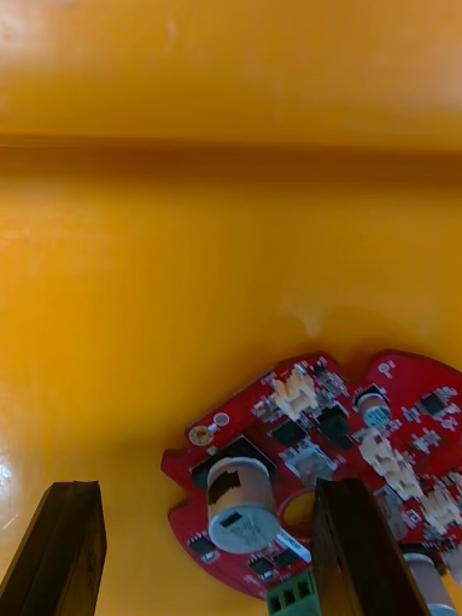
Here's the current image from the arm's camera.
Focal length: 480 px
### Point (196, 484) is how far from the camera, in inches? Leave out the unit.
4.9

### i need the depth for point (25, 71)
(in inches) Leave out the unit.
3.4

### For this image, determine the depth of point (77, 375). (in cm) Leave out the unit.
11.0

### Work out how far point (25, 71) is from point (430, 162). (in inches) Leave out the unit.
3.5

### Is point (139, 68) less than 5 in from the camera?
Yes.

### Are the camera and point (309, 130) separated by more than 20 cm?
No.

